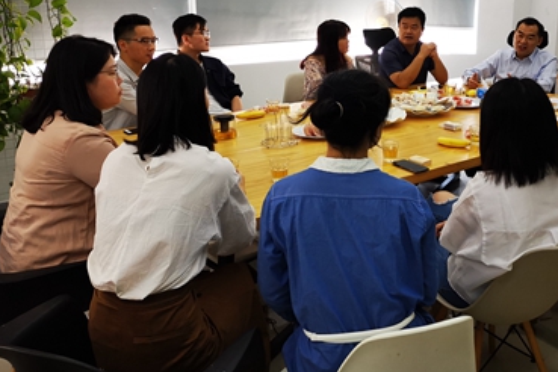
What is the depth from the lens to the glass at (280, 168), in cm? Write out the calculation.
Edge pixels: (275, 155), (275, 182)
Physical span across the line of sight: about 9.7 cm
Apparent span = 182 - 155 = 27 px
Focal length: about 590 px
Depth = focal length * physical span / apparent span = 590 * 9.7 / 27 = 212.0 cm
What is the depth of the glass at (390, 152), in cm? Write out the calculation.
Edge pixels: (390, 139), (390, 162)
Physical span across the line of sight: about 9.3 cm
Apparent span = 162 - 139 = 23 px
Depth = focal length * physical span / apparent span = 590 * 9.3 / 23 = 238.6 cm
